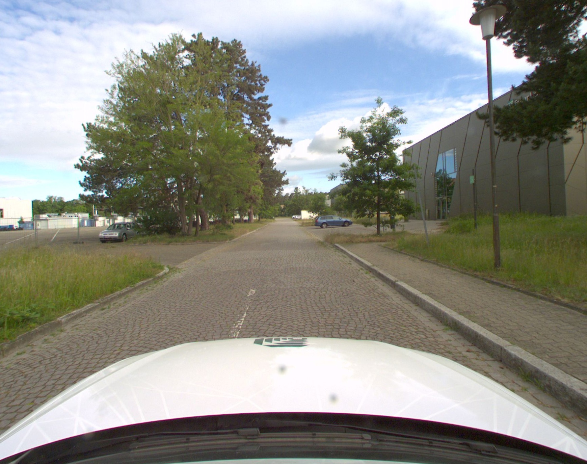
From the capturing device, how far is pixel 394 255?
36.5 feet

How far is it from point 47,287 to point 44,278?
202mm

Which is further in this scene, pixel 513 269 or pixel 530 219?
pixel 530 219

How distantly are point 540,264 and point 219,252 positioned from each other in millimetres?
11712

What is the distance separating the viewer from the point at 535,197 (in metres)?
23.5

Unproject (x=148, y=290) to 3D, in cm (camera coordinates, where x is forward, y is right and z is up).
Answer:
(764, -346, -137)

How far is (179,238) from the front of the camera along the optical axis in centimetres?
2171

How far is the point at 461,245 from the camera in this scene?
9397 mm

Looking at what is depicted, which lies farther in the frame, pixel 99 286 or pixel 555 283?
pixel 99 286

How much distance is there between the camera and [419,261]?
9.63 metres

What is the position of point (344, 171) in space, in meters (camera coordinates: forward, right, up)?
(19.13, 2.89, 3.53)

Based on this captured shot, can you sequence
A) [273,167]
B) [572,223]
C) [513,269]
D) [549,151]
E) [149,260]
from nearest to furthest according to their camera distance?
[513,269]
[149,260]
[572,223]
[549,151]
[273,167]

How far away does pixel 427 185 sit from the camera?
1601 inches

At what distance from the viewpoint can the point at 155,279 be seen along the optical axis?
904 cm

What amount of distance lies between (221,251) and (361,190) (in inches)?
296

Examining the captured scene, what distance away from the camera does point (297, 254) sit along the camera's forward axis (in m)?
12.9

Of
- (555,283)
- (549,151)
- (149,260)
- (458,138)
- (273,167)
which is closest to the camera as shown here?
(555,283)

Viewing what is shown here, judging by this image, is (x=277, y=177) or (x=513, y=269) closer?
(x=513, y=269)

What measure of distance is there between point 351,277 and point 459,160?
98.2 ft

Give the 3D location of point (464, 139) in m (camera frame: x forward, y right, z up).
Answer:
(31.78, 16.26, 8.73)

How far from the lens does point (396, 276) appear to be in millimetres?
7661

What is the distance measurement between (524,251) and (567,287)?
212cm

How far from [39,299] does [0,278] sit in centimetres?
118
